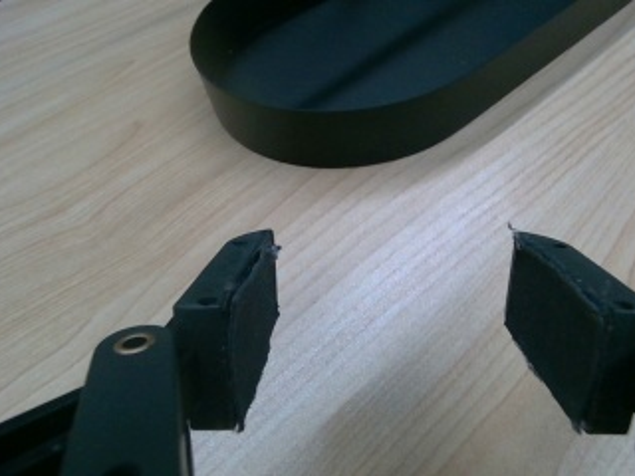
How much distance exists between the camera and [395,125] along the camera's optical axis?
17.4 centimetres

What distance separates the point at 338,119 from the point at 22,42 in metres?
0.266

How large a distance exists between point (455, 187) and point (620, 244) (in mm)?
63

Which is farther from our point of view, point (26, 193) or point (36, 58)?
point (36, 58)

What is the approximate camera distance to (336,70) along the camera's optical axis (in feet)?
0.746

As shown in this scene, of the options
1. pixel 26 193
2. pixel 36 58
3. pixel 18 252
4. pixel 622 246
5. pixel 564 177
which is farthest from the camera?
pixel 36 58

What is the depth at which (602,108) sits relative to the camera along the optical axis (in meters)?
0.187

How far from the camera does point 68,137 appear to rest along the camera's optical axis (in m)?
0.235

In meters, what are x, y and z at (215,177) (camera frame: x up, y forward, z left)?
(0.027, 0.199, 0.046)

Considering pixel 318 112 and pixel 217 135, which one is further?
pixel 217 135

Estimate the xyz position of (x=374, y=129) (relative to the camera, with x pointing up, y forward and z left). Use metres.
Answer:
(0.044, 0.174, -0.023)

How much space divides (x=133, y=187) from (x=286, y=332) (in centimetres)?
10.7

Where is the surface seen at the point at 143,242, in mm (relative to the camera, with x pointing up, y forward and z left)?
(-2, 183, 71)

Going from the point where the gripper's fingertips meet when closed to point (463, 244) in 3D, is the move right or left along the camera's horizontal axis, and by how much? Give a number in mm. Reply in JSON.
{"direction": "right", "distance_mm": 36}

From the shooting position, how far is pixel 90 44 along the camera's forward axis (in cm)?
29.4

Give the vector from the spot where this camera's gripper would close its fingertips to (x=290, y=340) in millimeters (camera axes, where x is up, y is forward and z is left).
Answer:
(-27, 35, 27)

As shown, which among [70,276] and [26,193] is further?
[26,193]

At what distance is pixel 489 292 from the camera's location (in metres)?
0.145

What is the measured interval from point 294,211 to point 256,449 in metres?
0.090

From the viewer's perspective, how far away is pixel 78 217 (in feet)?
0.651

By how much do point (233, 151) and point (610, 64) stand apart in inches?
7.57

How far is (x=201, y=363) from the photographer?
0.244ft

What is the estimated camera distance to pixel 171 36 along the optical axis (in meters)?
0.284

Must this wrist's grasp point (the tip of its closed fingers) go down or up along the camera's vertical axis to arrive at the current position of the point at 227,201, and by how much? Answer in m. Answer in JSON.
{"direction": "up", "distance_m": 0.023}

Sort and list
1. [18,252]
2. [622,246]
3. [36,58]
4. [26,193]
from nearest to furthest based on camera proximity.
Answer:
[622,246], [18,252], [26,193], [36,58]

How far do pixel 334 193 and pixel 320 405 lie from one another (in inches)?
3.40

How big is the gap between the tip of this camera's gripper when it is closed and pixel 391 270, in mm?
45
